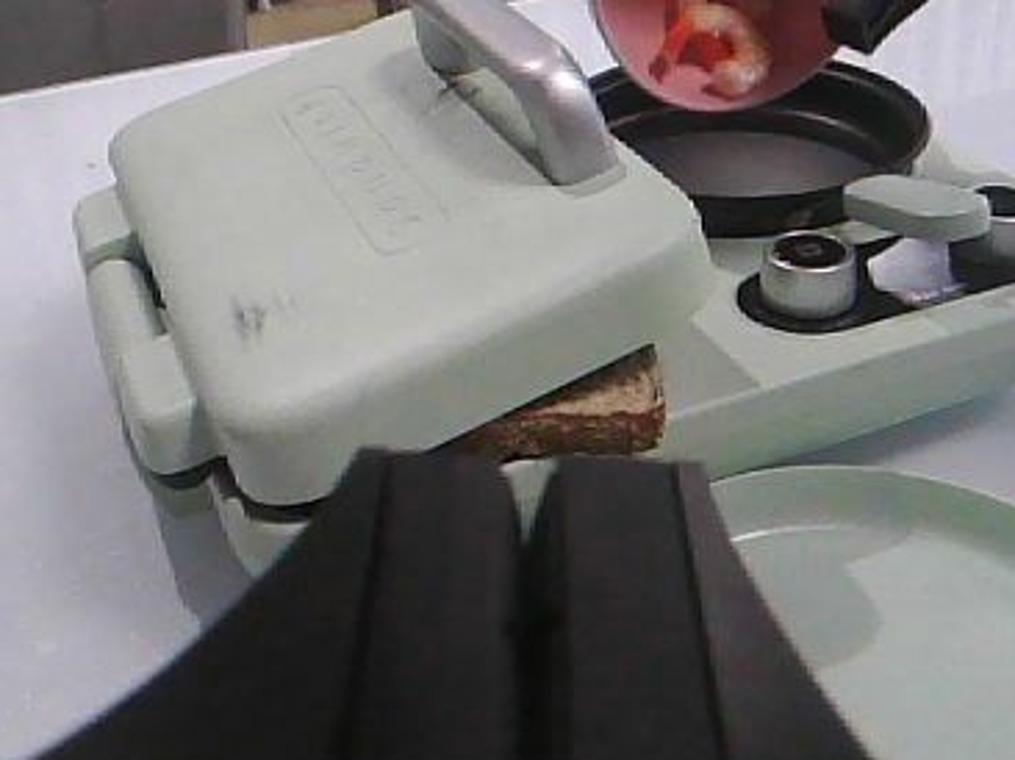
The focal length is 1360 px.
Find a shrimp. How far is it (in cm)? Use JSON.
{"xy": [736, 73], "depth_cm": 56.0}
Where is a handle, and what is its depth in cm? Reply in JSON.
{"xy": [464, 26], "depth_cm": 48.3}
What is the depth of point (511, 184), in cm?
45.4
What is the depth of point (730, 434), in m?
0.451
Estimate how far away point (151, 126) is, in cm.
56.6
